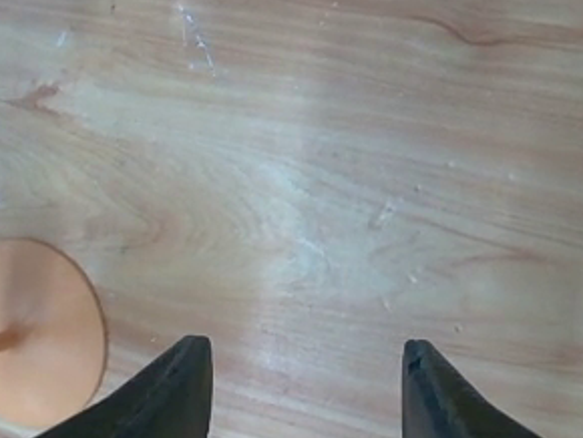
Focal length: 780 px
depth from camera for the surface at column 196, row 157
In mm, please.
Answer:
277 mm.
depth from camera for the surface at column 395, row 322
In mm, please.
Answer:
254 mm.
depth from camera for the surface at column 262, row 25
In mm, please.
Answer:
264 mm.
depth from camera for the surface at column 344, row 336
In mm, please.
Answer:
261 mm.
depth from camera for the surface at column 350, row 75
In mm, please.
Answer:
254 mm.
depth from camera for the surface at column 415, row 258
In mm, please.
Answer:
250 mm.
